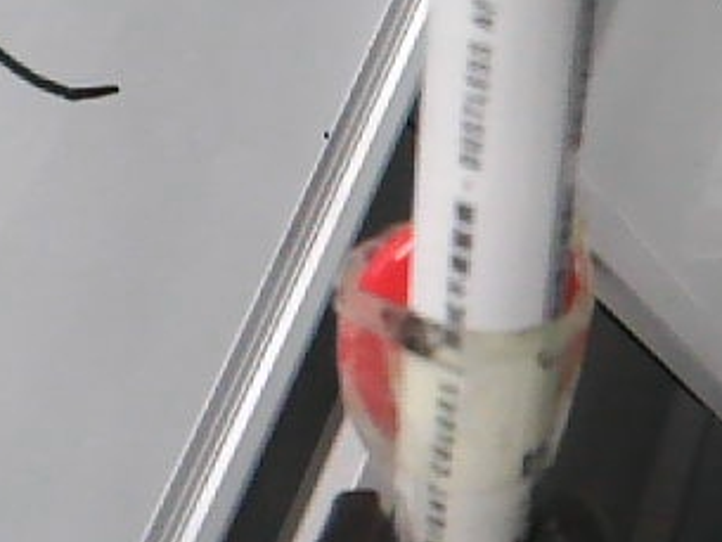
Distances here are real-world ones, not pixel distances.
Prompt: I want to know how far point <559, 173> is from point <453, 117>.
Response: Close to 0.011 meters.

Prompt: what depth is point <559, 173> at
Response: I'd estimate 0.099 meters.

Prompt: depth check: point <476, 299> vs point <266, 55>, which is farther
Response: point <266, 55>

Prompt: Tell me the distance from the camera to point <39, 299>.
Response: Estimated at 0.250 meters.

Prompt: which is deeper point <41, 330> or point <453, 117>
Response: Point <41, 330> is the more distant one.

Prompt: From where this photo was taken, how far away is point <223, 472>?
Response: Depth: 0.285 meters.

Prompt: Report the point-to-point distance between point <41, 330> and point <39, 299>.
Response: I'd say 0.007 meters.

